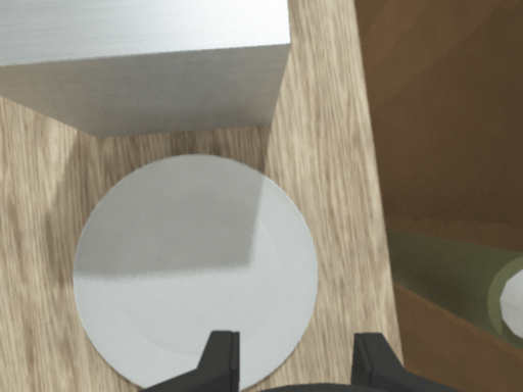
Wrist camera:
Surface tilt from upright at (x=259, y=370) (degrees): 61
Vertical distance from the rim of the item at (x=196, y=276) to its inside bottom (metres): 0.014
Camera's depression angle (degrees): 88
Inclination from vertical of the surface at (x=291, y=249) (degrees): 69
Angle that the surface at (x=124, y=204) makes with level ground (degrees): 22
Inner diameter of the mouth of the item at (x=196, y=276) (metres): 0.221
